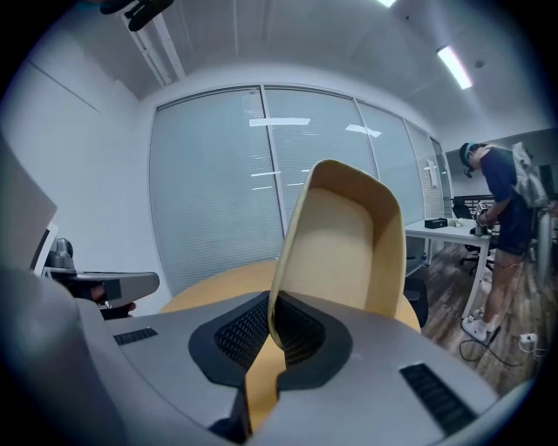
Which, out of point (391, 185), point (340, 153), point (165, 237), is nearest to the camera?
point (165, 237)

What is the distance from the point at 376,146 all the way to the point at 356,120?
1.181ft

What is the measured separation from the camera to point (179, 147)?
0.83m

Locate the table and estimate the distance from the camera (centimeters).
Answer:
(213, 287), 63.1 centimeters

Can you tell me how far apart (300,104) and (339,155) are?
0.61 meters

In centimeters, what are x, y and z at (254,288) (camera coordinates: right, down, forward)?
(-11.5, 29.7, 58.6)

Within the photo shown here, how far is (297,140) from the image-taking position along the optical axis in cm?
98.6

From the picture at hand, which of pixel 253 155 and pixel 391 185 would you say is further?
pixel 391 185

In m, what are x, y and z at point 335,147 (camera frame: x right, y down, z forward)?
(0.517, -0.717, 1.046)

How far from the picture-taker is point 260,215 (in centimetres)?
98.0

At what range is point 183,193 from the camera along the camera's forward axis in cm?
86.6

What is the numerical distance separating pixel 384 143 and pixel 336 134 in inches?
28.34

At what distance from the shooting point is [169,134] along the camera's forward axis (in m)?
0.80

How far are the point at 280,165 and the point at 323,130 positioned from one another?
1.860 feet

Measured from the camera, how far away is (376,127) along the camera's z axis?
1.12 metres

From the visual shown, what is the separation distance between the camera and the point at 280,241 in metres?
1.02

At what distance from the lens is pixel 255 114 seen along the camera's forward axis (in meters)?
0.92

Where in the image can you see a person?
[504,218]

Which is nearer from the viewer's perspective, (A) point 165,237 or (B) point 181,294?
(B) point 181,294

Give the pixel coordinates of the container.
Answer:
[344,244]
